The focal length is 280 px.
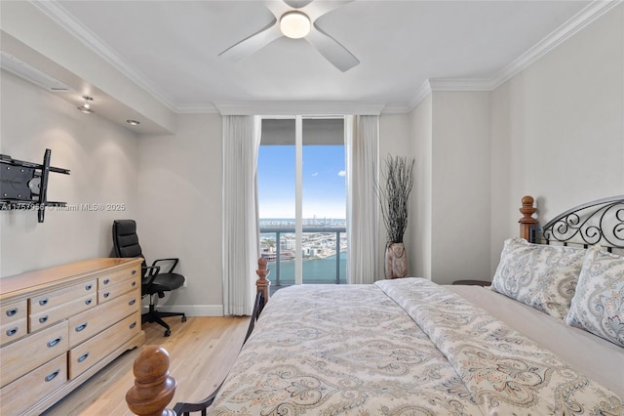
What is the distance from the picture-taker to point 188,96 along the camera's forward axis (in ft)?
10.7

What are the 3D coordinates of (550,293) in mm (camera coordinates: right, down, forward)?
(1359, 487, 1572)

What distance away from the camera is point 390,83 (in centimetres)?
294

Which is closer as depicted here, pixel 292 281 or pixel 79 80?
pixel 79 80

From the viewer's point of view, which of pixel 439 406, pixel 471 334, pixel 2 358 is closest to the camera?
pixel 439 406

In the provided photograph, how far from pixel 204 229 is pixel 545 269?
11.1ft

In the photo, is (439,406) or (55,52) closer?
(439,406)

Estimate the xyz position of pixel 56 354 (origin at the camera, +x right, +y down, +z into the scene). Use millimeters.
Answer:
(-1731, 993, 1865)

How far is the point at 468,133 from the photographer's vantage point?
2.87 meters

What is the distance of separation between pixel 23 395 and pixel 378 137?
149 inches

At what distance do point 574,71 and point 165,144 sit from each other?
13.4ft

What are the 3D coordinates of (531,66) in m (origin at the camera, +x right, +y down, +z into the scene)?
(1.88, -1.20, 2.36)

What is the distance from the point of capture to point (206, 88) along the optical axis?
305 centimetres

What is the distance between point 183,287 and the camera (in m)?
3.55

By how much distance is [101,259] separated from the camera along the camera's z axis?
2.75 meters

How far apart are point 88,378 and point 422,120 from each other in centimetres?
392

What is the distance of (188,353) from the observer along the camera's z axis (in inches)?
104

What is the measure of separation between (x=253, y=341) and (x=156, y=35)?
231cm

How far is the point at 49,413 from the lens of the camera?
1862mm

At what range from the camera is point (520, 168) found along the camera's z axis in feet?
8.13

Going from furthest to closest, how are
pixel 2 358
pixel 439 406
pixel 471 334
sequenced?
1. pixel 2 358
2. pixel 471 334
3. pixel 439 406

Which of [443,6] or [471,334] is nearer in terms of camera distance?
[471,334]

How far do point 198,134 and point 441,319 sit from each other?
3410 mm
